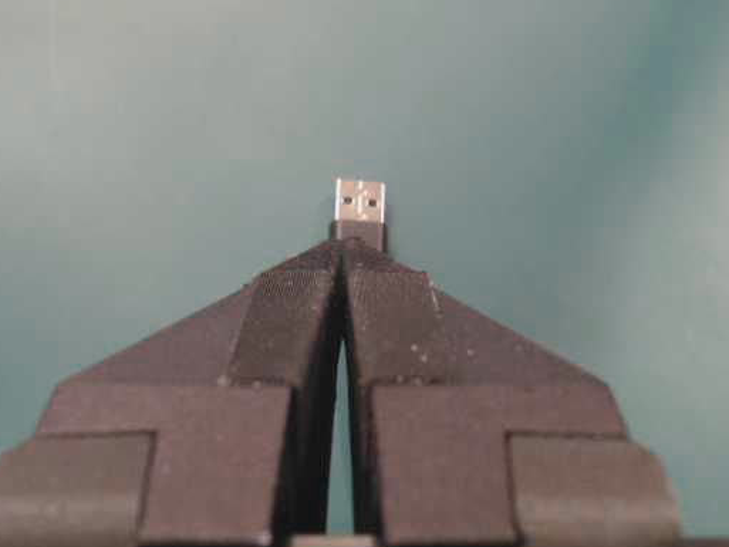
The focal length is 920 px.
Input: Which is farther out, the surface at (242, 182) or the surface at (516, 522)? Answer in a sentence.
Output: In terms of distance to the camera, between the surface at (242, 182) and the surface at (516, 522) the larger belongs to the surface at (242, 182).
